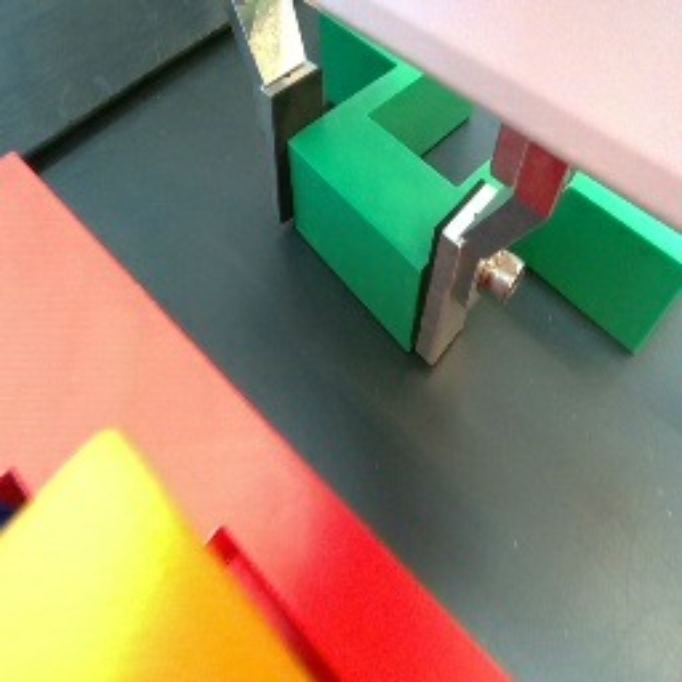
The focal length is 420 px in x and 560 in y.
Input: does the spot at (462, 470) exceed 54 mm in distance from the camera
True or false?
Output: true
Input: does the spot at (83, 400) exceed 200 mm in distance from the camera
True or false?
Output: false
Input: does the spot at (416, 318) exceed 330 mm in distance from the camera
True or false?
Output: false
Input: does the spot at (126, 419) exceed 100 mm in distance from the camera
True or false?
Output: false
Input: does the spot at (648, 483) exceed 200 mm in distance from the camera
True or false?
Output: false
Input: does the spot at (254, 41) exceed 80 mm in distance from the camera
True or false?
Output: true
